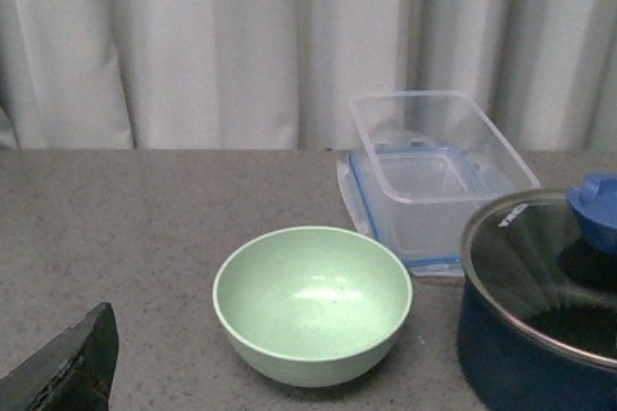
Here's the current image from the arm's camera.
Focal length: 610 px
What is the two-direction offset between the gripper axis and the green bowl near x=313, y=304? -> Left by 0.1 inches, down by 9.5 inches
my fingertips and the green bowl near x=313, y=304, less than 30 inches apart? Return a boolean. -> True
